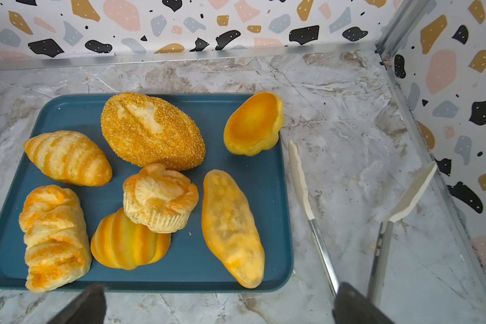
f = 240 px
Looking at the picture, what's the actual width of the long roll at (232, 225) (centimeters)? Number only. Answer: 6.0
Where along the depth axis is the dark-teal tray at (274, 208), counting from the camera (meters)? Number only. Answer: 0.319
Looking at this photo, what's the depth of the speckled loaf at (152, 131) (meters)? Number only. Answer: 0.306
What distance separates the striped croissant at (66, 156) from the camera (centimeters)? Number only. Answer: 30.5
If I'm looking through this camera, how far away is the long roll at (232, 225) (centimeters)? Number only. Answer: 27.0
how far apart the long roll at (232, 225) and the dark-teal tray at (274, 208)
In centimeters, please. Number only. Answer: 7.7
